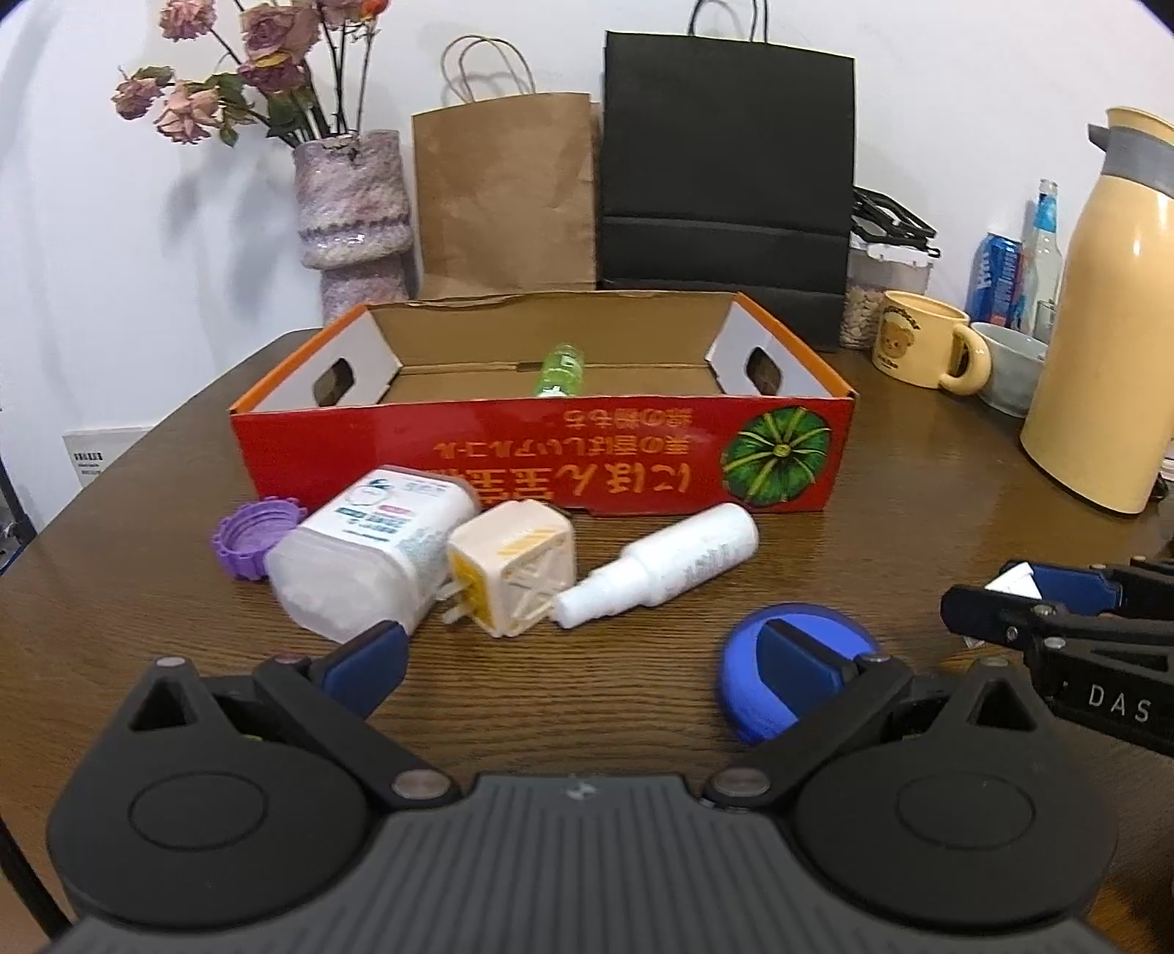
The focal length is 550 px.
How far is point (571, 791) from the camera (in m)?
0.06
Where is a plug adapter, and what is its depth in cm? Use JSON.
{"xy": [514, 573], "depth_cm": 20.6}
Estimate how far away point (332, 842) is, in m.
0.04
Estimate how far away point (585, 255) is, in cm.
54.9
